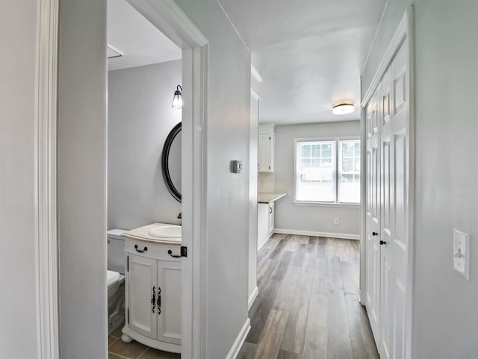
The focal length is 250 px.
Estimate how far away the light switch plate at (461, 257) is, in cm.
67.5
